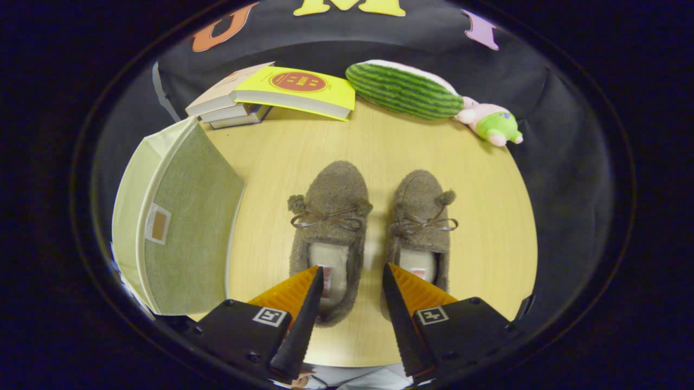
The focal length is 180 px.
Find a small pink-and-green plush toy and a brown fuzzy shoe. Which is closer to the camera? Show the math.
Small pink-and-green plush toy: at (396, 85), depth ~ 29.6 cm
Brown fuzzy shoe: at (328, 221), depth ~ 17.7 cm
Depths: 17.7 < 29.6
Answer: brown fuzzy shoe
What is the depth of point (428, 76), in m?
0.263
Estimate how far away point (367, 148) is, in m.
0.327
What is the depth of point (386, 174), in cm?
30.1
